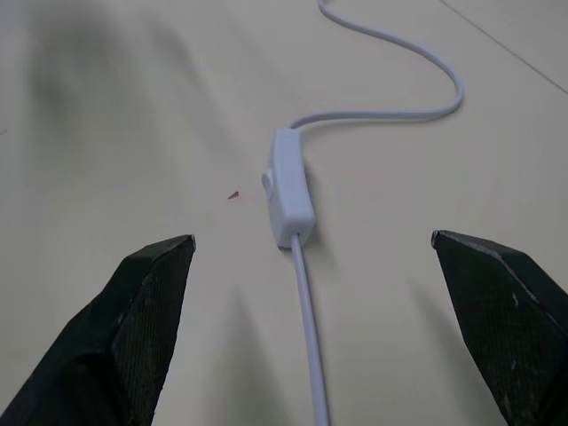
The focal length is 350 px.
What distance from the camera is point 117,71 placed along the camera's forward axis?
0.813 feet

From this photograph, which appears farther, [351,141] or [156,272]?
[351,141]

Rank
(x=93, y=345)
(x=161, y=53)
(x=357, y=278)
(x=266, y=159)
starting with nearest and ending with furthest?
(x=93, y=345) < (x=357, y=278) < (x=266, y=159) < (x=161, y=53)

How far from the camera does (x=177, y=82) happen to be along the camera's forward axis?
24.0 cm

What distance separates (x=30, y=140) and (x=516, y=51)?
1.173 ft

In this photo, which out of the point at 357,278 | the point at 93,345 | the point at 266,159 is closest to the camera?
the point at 93,345

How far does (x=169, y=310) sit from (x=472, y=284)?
71 mm

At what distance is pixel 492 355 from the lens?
0.243ft

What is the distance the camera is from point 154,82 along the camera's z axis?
0.788ft

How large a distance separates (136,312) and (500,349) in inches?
2.87

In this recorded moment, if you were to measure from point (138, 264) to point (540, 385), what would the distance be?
0.079m

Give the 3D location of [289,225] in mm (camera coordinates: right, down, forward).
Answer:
(5, 6, 150)

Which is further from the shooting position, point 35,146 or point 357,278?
point 35,146

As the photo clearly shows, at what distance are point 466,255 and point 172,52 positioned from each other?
0.253 meters

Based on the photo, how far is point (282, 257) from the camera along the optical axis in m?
0.163

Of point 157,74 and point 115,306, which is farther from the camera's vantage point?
point 157,74

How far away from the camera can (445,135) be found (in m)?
0.217

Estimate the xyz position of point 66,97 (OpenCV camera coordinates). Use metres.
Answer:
(-0.141, -0.077, 0.230)

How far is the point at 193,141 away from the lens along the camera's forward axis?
206mm

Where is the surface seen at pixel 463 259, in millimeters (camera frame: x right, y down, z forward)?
(46, 12, 86)

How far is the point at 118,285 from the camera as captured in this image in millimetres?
67

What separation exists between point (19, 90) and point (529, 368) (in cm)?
30.1

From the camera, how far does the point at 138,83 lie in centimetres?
23.9
